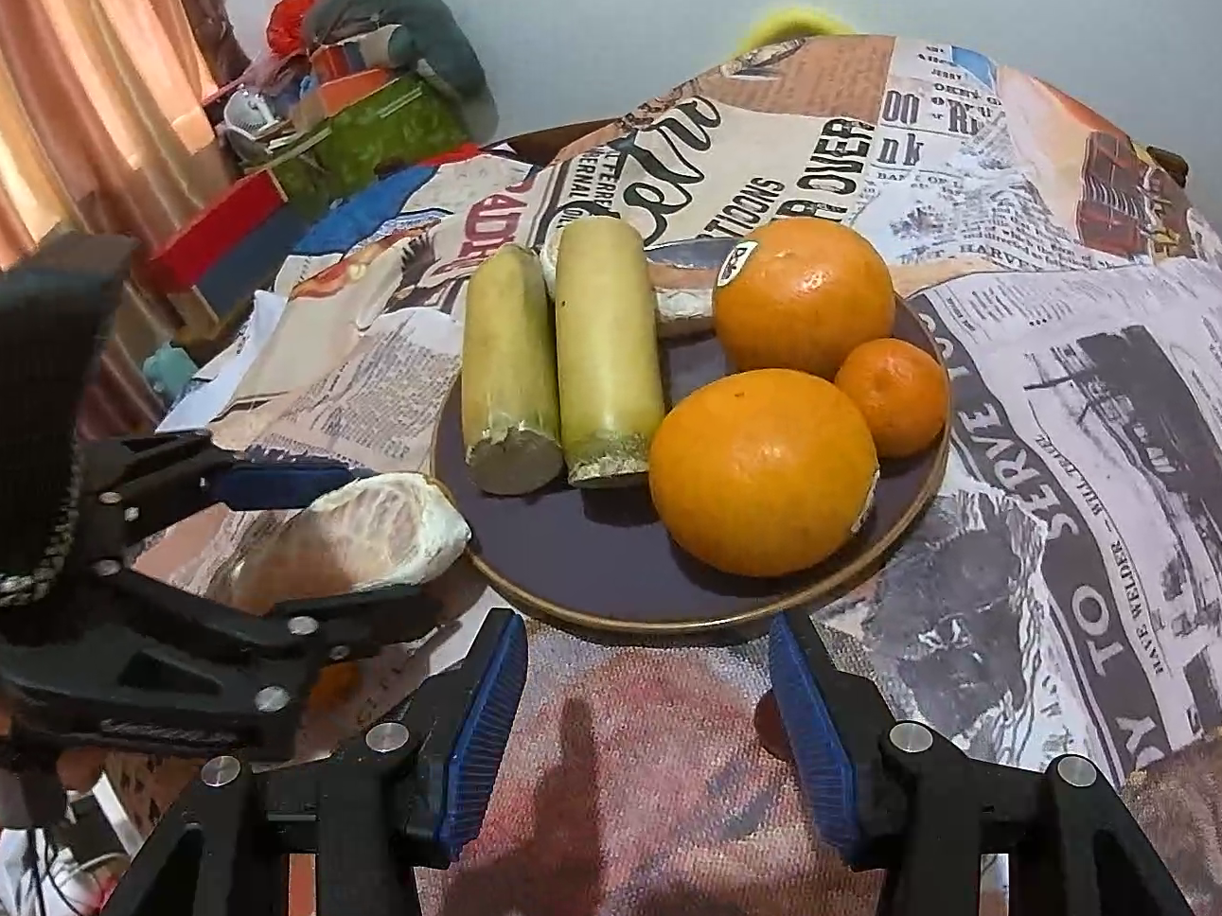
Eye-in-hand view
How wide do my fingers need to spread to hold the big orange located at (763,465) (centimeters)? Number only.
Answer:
6.0
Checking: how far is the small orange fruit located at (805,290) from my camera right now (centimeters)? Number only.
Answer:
17.6
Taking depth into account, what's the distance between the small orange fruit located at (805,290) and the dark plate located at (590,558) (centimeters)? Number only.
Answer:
11.0
